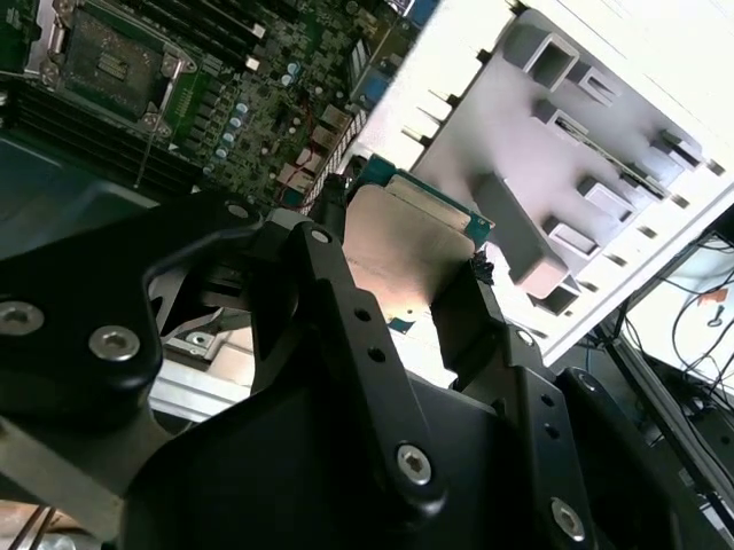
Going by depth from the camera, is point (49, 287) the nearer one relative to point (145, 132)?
Yes

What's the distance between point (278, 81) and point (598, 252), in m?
0.349 meters

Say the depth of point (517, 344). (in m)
0.114 meters

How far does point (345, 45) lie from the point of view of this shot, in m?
0.328 meters

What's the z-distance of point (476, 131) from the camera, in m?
0.383 meters

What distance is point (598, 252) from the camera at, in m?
0.461 meters

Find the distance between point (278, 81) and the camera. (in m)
0.337 meters

